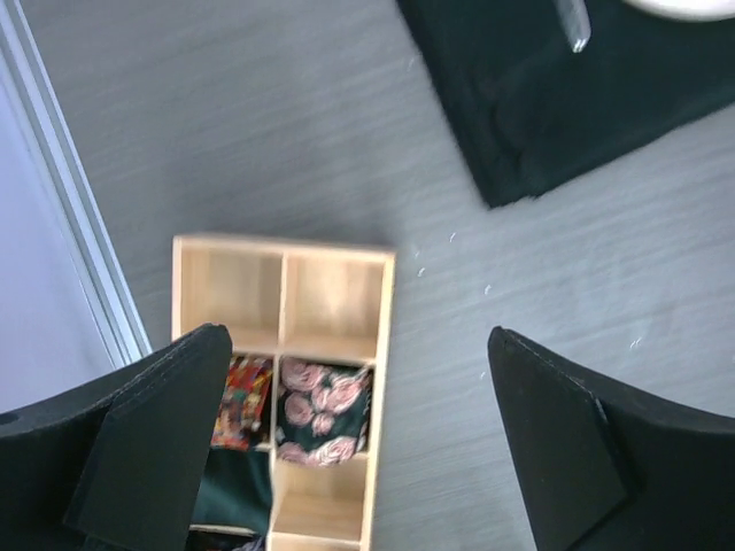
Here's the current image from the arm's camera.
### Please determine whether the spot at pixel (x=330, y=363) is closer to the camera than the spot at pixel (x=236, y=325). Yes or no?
yes

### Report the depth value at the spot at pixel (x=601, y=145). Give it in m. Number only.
0.338

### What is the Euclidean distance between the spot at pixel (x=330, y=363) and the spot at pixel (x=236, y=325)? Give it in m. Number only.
0.109

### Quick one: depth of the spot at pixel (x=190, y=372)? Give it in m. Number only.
0.114

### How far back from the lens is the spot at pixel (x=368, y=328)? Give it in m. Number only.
0.377

